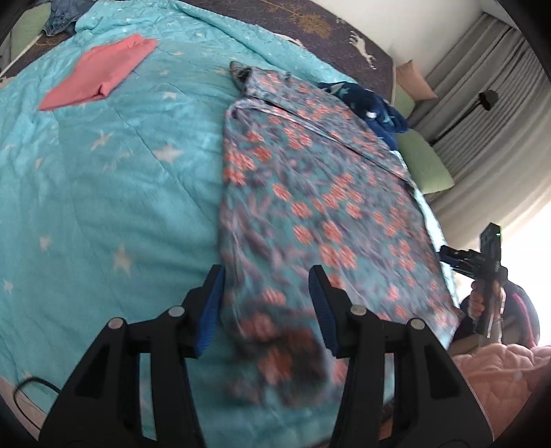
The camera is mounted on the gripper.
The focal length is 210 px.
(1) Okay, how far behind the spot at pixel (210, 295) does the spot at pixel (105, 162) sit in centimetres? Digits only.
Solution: 6.3
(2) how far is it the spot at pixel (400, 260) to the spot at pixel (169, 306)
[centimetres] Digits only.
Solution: 24.3
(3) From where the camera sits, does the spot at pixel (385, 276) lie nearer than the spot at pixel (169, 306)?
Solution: no
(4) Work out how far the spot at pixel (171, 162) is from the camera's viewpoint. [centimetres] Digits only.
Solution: 16.3
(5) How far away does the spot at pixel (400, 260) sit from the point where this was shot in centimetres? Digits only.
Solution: 21.6
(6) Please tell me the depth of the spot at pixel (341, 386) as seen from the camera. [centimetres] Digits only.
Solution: 10.1
